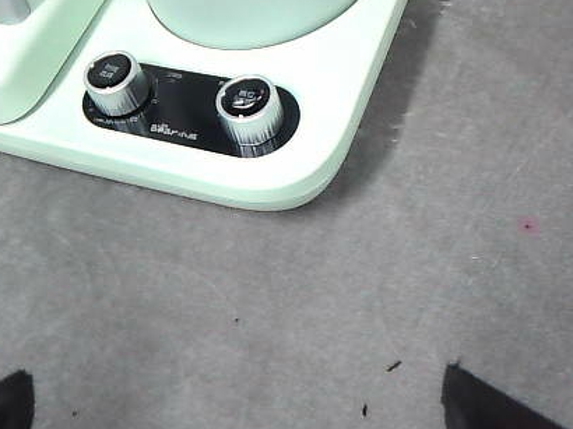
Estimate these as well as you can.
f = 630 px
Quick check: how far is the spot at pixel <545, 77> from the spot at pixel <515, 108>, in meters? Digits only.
0.030

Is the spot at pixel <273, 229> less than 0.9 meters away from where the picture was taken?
Yes

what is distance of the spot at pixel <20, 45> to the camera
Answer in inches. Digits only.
14.3

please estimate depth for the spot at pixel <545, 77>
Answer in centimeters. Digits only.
40.2

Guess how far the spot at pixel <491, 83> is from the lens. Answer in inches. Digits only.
16.0

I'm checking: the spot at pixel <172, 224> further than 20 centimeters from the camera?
Yes

